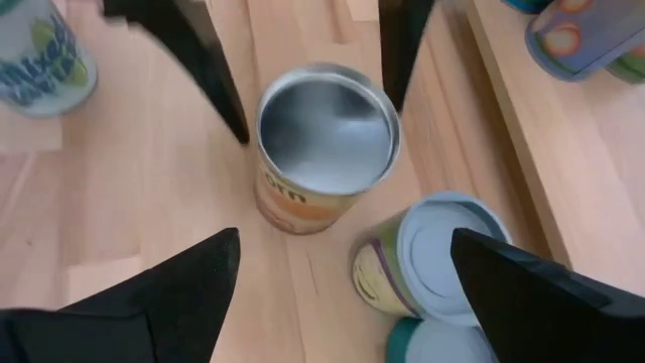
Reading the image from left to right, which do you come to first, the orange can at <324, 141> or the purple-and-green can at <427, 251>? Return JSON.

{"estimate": "the orange can"}

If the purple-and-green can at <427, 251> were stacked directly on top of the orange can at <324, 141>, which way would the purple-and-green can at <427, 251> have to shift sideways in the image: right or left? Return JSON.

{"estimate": "left"}

